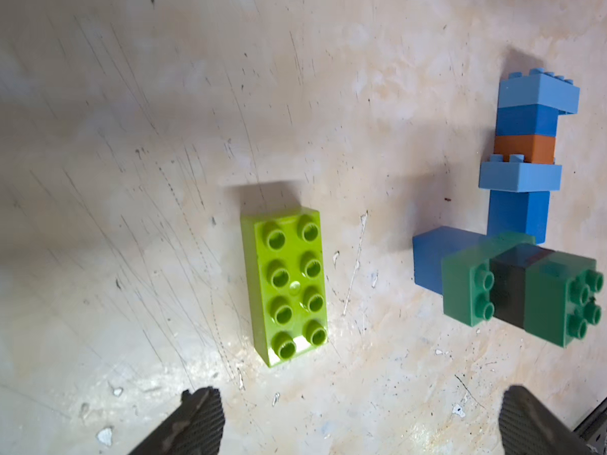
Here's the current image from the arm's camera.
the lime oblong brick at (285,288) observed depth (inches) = 6
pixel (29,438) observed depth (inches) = 5
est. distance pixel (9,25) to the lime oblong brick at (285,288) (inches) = 5
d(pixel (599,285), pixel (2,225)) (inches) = 9
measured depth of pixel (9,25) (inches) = 5
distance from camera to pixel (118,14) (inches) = 5
